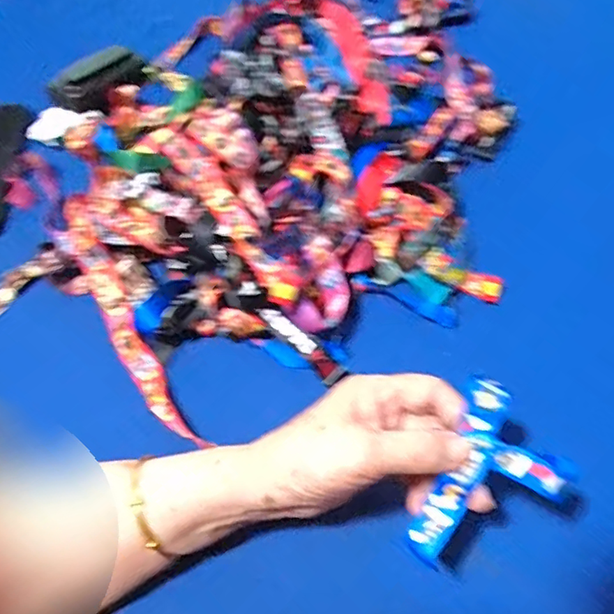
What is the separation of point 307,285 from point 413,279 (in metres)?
0.09

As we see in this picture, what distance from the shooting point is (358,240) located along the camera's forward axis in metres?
0.43

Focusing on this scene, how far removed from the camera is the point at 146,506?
1.058 ft

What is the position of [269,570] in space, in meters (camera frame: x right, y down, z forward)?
(-0.026, 0.182, 0.366)

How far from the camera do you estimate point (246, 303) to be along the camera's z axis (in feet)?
1.37

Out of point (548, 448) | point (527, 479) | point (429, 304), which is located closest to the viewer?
point (527, 479)

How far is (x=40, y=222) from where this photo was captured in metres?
0.49

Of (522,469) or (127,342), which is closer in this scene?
(522,469)

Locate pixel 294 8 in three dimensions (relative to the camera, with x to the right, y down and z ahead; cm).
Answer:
(-1.4, -33.5, 61.4)

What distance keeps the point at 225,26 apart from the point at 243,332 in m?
0.39

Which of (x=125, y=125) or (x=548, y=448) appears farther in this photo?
(x=125, y=125)

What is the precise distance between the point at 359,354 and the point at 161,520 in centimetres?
19.3

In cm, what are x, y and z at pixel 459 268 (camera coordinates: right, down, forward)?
(12.9, -3.3, 45.6)

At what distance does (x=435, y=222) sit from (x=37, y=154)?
1.288 ft

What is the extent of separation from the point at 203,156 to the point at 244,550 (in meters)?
0.32

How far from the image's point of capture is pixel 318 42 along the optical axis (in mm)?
575

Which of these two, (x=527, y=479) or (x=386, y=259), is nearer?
(x=527, y=479)

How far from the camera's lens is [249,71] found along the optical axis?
21.97 inches

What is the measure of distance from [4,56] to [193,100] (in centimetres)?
49.1

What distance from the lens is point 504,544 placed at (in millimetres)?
362

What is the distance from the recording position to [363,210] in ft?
1.52

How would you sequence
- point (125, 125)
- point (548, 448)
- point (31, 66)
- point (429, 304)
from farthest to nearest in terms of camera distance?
point (31, 66)
point (125, 125)
point (429, 304)
point (548, 448)

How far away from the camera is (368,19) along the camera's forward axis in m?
0.62
